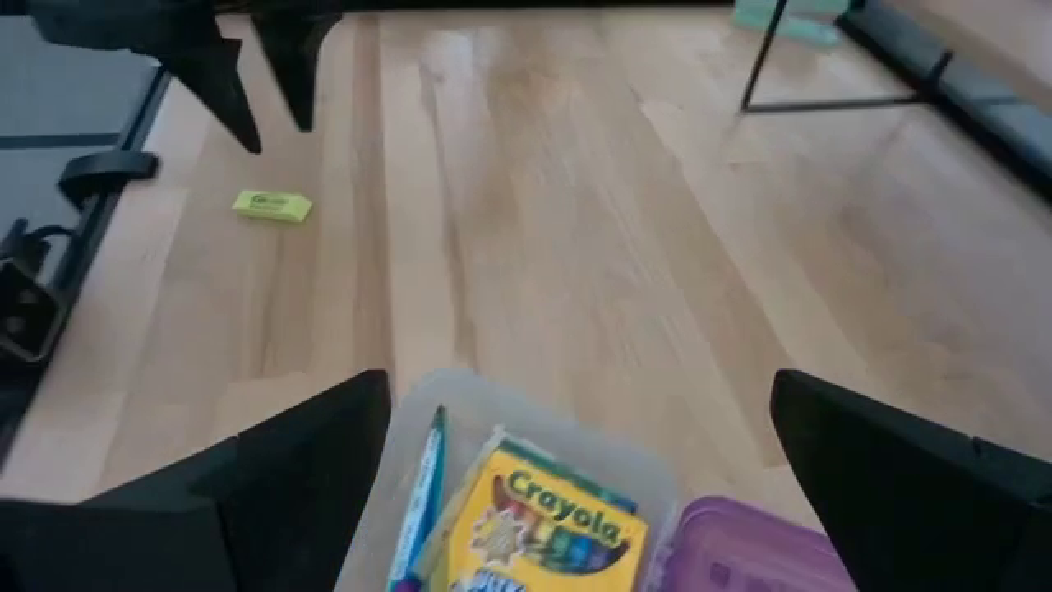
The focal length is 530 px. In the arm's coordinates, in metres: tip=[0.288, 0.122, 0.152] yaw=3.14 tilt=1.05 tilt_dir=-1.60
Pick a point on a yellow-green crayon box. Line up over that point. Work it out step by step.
Yellow-green crayon box: pixel (526, 527)
Spot straight below the gripper: (542, 549)
Offset right in the image ≈ -0.006 m
Offset up in the image ≈ 0.008 m
Image right, in the arm's axes = (cos(yaw), sin(yaw)) = (cos(3.14), sin(3.14)) = (-1.000, 0.002)
Image up, in the arm's axes = (-sin(yaw), cos(yaw)) = (-0.002, -1.000)
Move = offset right × image right + offset up × image up = -0.006 × (-1.000, 0.002) + 0.008 × (-0.002, -1.000) = (0.006, -0.008) m
Goal = tip + move = (0.288, 0.122) + (0.006, -0.008) = (0.294, 0.114) m
Distance to move = √(0.006² + (-0.008)²) = 0.010 m
Lined up already (within 0.02 m)? 0.010 < 0.02, so yes
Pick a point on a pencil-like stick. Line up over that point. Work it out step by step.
Pencil-like stick: pixel (419, 495)
Spot straight below the gripper: (542, 549)
Offset right in the image ≈ -0.054 m
Offset up in the image ≈ 0.030 m
Image right, in the arm's axes = (cos(yaw), sin(yaw)) = (cos(3.14), sin(3.14)) = (-1.000, 0.002)
Image up, in the arm's axes = (-sin(yaw), cos(yaw)) = (-0.002, -1.000)
Move = offset right × image right + offset up × image up = -0.054 × (-1.000, 0.002) + 0.030 × (-0.002, -1.000) = (0.054, -0.030) m
Goal = tip + move = (0.288, 0.122) + (0.054, -0.030) = (0.342, 0.092) m
Distance to move = √(0.054² + (-0.030)²) = 0.062 m
Lined up already (within 0.02 m)? 0.062 ≥ 0.02, so no
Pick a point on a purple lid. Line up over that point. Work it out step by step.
Purple lid: pixel (756, 551)
Spot straight below the gripper: (542, 549)
Offset right in the image ≈ 0.097 m
Offset up in the image ≈ 0.007 m
Image right, in the arm's axes = (cos(yaw), sin(yaw)) = (cos(3.14), sin(3.14)) = (-1.000, 0.002)
Image up, in the arm's axes = (-sin(yaw), cos(yaw)) = (-0.002, -1.000)
Move = offset right × image right + offset up × image up = 0.097 × (-1.000, 0.002) + 0.007 × (-0.002, -1.000) = (-0.097, -0.007) m
Goal = tip + move = (0.288, 0.122) + (-0.097, -0.007) = (0.191, 0.115) m
Distance to move = √((-0.097)² + (-0.007)²) = 0.097 m
Lined up already (within 0.02 m)? 0.097 ≥ 0.02, so no
